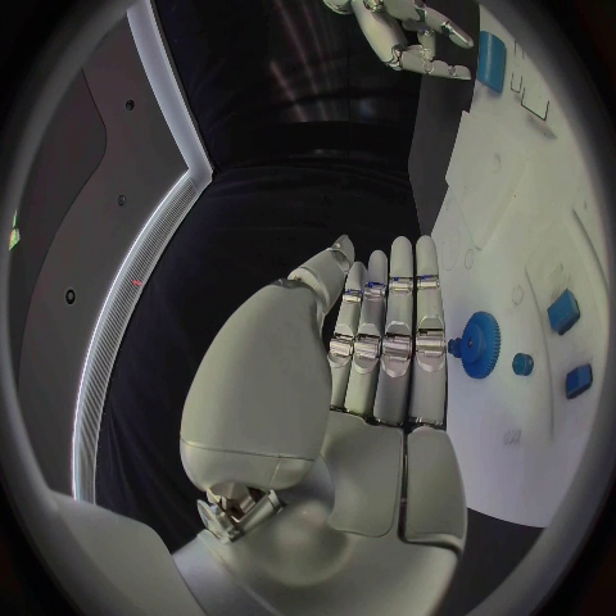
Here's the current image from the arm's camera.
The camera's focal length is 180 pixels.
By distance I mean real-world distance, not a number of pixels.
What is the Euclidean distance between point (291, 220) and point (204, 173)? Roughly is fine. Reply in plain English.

Close to 1096 mm.

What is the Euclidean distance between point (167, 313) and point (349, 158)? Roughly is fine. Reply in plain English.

Close to 1407 mm.

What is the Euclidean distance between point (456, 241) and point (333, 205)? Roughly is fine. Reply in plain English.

Close to 758 mm.

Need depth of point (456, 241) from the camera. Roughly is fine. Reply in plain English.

Point (456, 241) sits about 221 mm away.

